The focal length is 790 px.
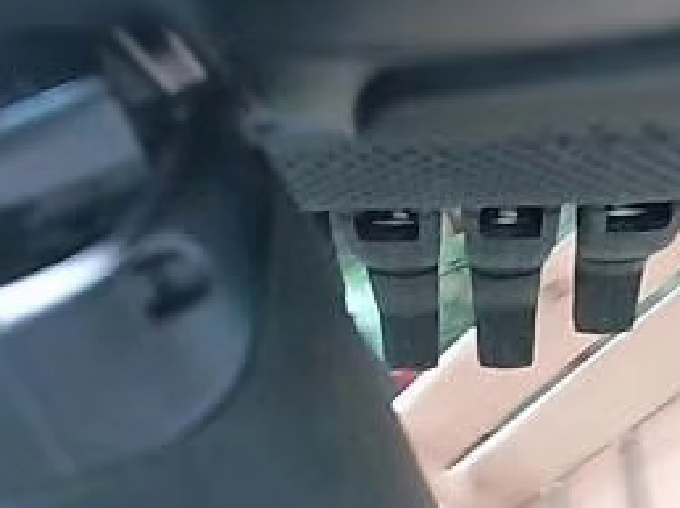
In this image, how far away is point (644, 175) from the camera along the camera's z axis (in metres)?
0.076

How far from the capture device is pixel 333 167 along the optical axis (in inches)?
3.09

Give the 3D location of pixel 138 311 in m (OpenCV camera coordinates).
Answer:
(-0.012, 0.004, 0.048)

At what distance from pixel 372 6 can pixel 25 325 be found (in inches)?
1.05

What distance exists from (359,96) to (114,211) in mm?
18

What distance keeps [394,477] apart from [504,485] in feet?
1.208

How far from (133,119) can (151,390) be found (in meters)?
0.016

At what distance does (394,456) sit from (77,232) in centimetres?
2.9

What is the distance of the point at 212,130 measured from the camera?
52 millimetres

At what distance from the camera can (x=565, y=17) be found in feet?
0.158

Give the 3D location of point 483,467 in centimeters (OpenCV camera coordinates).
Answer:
(7.4, 11.0, 39.6)

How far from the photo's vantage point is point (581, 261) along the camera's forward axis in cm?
15.1

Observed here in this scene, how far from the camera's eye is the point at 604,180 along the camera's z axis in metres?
0.079

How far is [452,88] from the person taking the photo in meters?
0.054

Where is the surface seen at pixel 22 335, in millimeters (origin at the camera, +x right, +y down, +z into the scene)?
(-18, 5, 47)

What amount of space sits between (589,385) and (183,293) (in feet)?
1.124

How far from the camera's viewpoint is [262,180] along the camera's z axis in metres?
0.055

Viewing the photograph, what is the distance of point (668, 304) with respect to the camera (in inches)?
13.10
